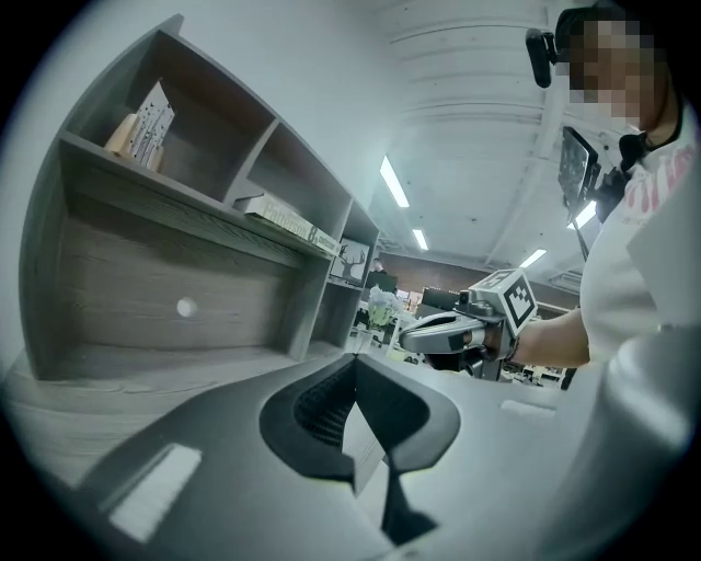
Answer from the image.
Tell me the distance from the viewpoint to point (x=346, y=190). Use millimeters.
approximately 466 millimeters
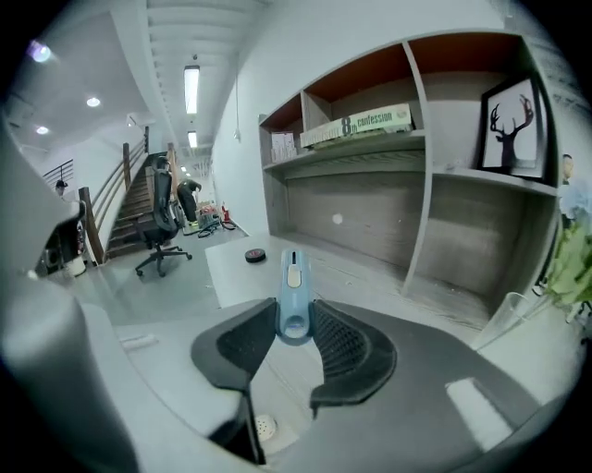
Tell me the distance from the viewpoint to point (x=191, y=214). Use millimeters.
approximately 2786 millimeters
